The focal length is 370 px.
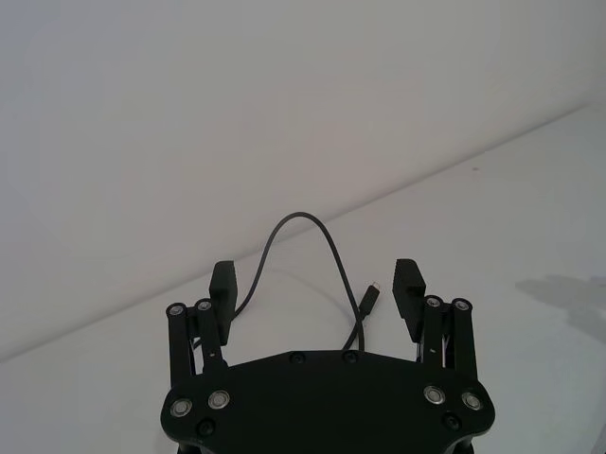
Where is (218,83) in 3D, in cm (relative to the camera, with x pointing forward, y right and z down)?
(39.8, -9.0, -15.5)

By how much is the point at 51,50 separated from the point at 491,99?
64.5cm

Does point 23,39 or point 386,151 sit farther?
point 386,151

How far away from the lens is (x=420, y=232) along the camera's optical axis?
20.15 inches

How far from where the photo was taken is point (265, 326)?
1.311ft

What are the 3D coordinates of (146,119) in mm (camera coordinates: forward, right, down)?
(371, -156, -109)

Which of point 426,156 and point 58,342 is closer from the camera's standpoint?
point 58,342

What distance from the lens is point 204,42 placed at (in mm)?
376

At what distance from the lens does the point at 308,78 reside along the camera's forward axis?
0.455 m

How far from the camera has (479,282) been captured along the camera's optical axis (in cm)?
41.2

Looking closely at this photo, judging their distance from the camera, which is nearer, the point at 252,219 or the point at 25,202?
the point at 25,202

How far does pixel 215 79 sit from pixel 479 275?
36.3cm

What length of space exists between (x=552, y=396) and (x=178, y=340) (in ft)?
0.997

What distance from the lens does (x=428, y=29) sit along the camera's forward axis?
0.519 metres

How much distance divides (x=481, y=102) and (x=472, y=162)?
0.105 meters

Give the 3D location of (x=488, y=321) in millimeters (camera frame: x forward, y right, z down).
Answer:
(365, 183, 91)

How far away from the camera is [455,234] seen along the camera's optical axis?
1.646 feet

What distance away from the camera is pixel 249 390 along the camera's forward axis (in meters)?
0.107

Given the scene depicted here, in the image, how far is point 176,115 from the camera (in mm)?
385

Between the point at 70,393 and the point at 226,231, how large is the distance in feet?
0.755

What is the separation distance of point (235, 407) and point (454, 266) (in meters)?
0.393
